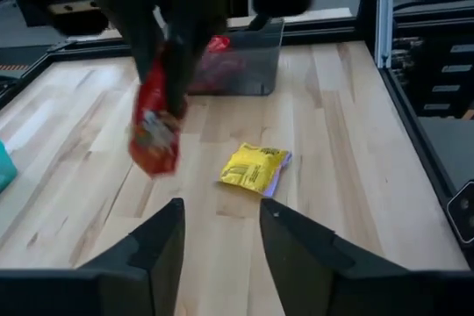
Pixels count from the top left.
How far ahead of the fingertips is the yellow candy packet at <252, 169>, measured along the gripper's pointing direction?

That'd be 8.7in.

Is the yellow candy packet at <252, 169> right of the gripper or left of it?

Confirmed: right.

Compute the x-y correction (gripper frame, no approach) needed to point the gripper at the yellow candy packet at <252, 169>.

Go 2.1in to the right and 2.8in down.

